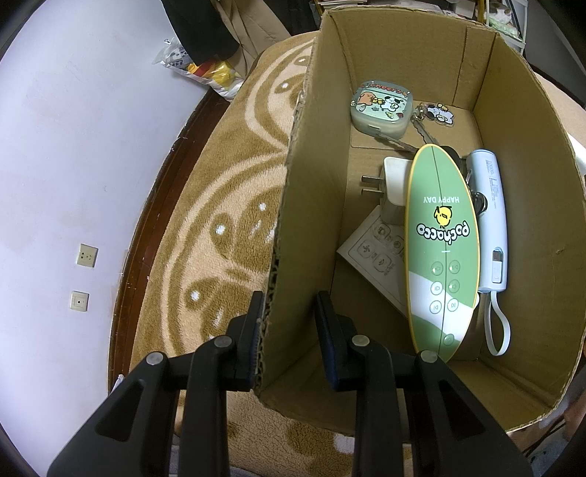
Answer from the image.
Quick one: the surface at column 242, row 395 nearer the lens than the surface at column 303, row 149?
no
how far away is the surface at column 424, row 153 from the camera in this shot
About 0.121 m from the camera.
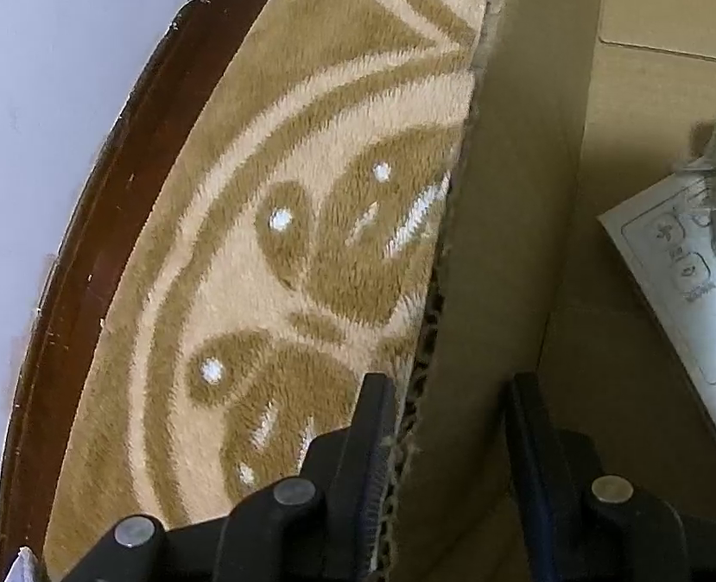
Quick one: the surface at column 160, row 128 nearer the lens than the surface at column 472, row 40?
no
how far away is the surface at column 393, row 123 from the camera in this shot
About 0.226 m from the camera.
